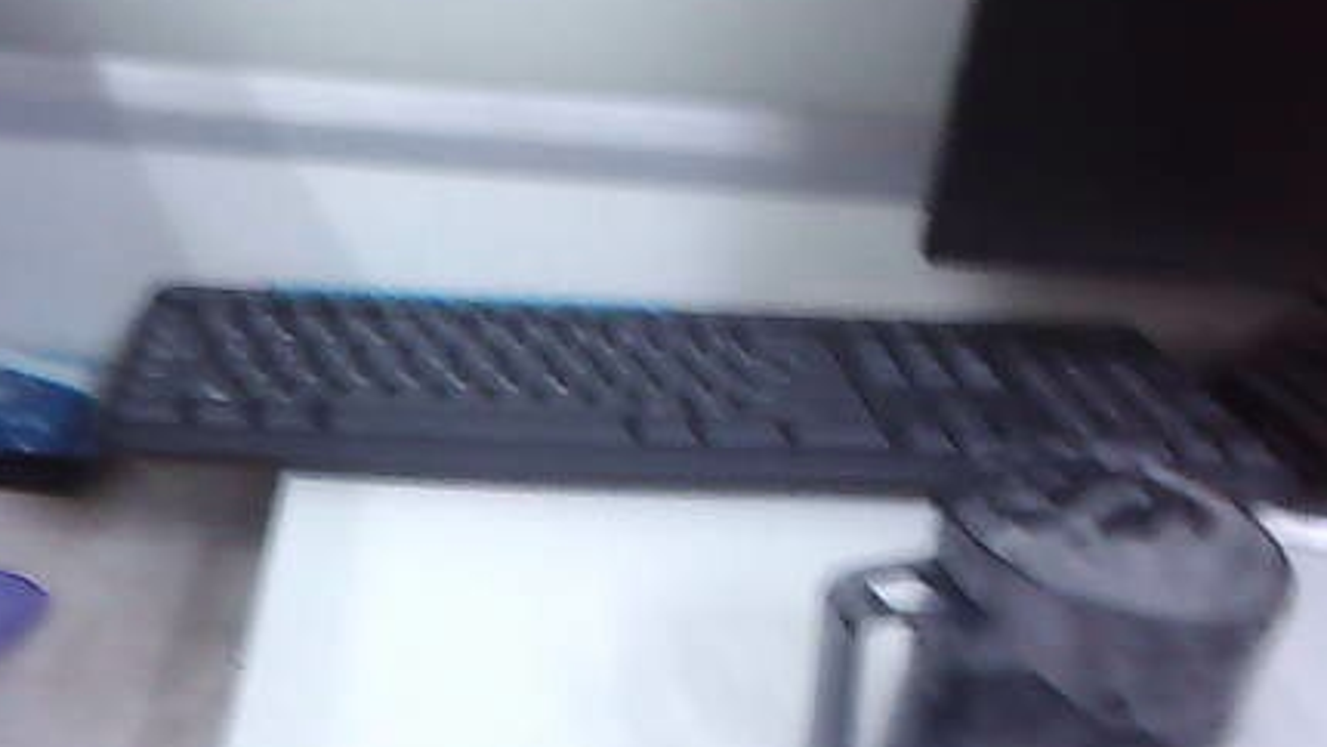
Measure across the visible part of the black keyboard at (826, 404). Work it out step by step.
Actual size: about 43.7 cm
Edge pixels: (116, 373), (1236, 422)
Apparent size = sqrt((1236 - 116)^2 + (422 - 373)^2) = 1121 px
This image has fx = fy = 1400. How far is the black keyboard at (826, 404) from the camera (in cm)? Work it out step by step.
Distance from the camera = focal length * actual size / apparent size = 1400 * 43.7 / 1121 = 54.6 cm
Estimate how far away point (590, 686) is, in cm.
42.0
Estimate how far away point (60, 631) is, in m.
0.51
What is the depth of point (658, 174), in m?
0.61
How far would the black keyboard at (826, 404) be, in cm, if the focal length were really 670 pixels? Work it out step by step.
Distance from the camera = focal length * actual size / apparent size = 670 * 43.7 / 1121 = 26.1 cm
